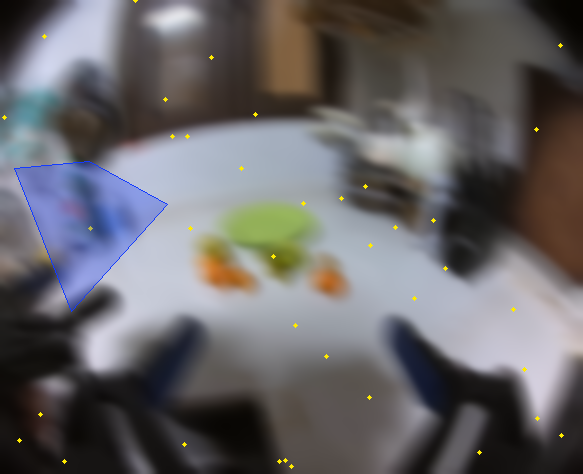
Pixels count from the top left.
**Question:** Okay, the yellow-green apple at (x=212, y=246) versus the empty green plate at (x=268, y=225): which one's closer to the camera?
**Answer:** the yellow-green apple

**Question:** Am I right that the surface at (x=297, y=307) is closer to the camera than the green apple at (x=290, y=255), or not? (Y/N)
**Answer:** Y

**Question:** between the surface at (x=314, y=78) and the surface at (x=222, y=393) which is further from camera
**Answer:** the surface at (x=314, y=78)

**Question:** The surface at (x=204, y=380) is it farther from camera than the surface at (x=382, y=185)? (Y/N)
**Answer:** N

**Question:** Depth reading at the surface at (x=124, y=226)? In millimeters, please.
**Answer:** 539 mm

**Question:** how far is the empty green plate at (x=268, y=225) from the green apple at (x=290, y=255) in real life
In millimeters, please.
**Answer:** 183 mm

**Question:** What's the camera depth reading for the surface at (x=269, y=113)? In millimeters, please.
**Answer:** 620 mm

